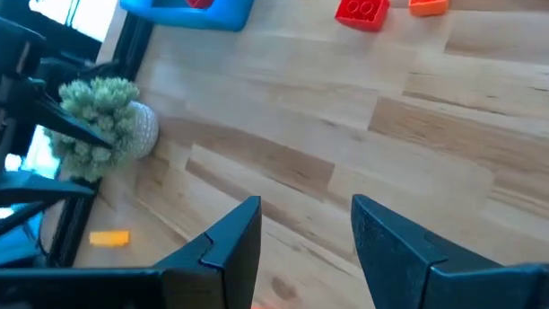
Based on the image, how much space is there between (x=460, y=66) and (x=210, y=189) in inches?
12.86

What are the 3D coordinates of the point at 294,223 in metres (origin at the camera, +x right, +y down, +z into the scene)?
(0.023, 0.078, 0.331)

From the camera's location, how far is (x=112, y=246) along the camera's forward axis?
1.688 feet

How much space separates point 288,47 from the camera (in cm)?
37.8

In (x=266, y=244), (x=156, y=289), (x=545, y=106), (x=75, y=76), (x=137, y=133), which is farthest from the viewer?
(x=75, y=76)

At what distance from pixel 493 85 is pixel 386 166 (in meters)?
0.12

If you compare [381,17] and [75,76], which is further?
[75,76]

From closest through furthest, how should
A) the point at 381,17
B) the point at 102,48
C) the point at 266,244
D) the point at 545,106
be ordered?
the point at 545,106 → the point at 381,17 → the point at 266,244 → the point at 102,48

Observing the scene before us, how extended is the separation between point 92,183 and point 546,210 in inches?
25.68

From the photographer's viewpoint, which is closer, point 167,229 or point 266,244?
point 266,244

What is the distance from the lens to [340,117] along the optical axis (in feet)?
1.06

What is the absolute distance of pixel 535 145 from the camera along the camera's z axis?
227 millimetres

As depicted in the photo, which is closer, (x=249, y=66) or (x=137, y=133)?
(x=249, y=66)

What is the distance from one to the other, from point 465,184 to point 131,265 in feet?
1.61

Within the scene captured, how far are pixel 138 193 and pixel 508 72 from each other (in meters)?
0.52

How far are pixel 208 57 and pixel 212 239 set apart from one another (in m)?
0.43

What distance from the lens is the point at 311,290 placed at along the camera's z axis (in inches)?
12.07

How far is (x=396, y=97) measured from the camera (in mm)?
293

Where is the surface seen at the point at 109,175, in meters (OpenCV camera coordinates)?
(-0.311, 0.040, 0.555)

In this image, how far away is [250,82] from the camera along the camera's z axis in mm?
402

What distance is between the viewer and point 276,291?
32.8 centimetres

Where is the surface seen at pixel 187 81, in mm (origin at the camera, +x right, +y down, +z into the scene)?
(-142, -118, 477)

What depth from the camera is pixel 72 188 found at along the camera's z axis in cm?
29.5
